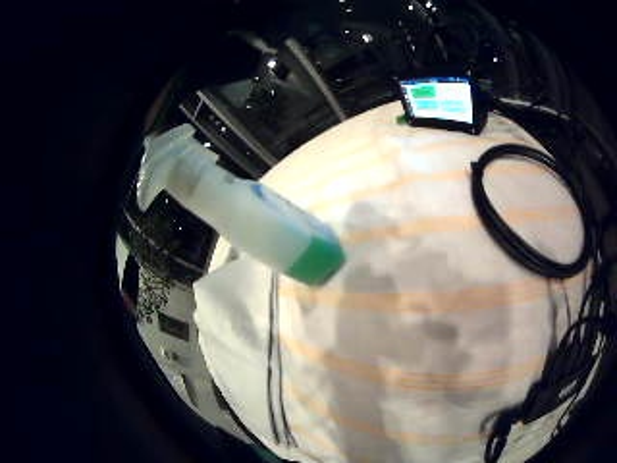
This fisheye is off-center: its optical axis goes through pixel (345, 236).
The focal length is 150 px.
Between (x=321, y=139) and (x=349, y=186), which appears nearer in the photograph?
(x=349, y=186)

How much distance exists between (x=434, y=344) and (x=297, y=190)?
31.3 cm

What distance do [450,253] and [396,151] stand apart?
166mm

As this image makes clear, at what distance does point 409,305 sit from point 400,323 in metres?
0.016

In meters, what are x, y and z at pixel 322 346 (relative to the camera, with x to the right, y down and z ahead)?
(-0.022, 0.107, 0.120)

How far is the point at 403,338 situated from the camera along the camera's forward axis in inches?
3.68

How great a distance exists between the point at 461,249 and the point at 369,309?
0.094 metres

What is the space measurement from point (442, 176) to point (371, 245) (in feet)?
0.373

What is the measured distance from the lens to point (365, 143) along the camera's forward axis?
9.47 inches

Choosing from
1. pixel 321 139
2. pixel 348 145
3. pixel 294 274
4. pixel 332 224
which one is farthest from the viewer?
pixel 321 139

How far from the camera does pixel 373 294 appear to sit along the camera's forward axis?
12.3 centimetres

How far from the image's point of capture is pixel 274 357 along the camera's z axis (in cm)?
13.5

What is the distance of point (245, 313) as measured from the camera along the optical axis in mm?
171

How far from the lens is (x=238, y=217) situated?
9.4 cm

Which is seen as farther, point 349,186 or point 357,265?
point 349,186

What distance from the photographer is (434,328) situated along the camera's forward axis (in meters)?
0.086

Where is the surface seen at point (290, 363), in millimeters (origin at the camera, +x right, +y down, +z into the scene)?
(-63, 145, 124)

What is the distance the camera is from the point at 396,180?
16.7cm

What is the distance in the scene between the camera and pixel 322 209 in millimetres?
211

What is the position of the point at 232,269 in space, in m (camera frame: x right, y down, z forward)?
(-0.206, 0.060, 0.220)

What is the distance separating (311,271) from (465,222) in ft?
0.493

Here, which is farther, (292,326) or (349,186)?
(349,186)

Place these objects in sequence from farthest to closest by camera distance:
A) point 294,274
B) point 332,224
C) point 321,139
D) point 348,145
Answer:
point 321,139 > point 348,145 > point 332,224 > point 294,274
